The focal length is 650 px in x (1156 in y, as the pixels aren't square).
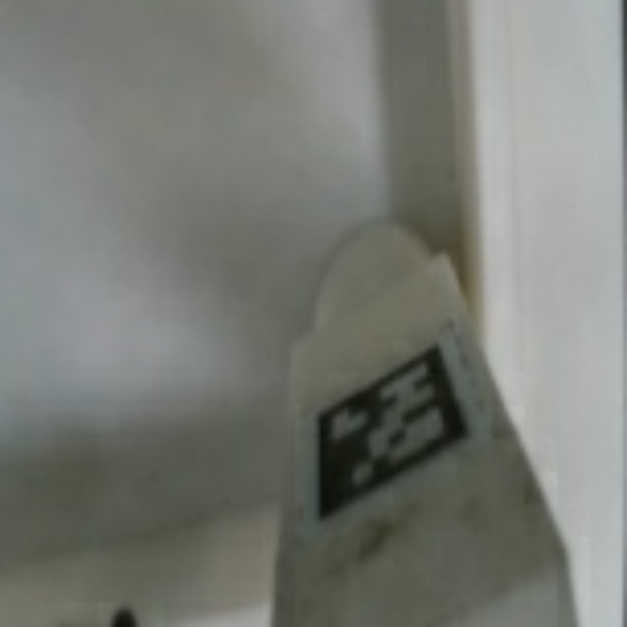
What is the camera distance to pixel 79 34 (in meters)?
0.13

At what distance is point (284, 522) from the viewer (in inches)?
3.27

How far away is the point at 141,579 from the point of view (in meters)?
0.14

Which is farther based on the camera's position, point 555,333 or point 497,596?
point 555,333

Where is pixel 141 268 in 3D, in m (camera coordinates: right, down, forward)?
(-0.035, -0.005, 0.137)

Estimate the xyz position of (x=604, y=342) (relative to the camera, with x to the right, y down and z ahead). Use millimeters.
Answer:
(54, 3, 117)

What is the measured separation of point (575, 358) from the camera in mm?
118

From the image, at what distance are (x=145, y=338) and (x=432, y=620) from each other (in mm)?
92

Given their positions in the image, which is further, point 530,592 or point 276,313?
point 276,313

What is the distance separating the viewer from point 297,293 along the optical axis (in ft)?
0.45

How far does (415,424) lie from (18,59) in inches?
3.65

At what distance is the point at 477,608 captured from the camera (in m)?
0.06

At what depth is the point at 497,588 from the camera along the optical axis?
0.196 feet

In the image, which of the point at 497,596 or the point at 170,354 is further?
the point at 170,354

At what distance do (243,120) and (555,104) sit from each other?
61 millimetres

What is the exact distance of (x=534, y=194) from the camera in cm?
11.3

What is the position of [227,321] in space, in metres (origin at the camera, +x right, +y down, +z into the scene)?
(-0.018, 0.001, 0.138)

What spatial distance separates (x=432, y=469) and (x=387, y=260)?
0.183 feet

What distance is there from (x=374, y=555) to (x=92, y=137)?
0.288 ft

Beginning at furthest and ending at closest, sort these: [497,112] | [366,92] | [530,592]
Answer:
1. [366,92]
2. [497,112]
3. [530,592]

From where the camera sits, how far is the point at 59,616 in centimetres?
13.2

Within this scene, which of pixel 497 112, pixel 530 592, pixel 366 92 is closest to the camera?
pixel 530 592
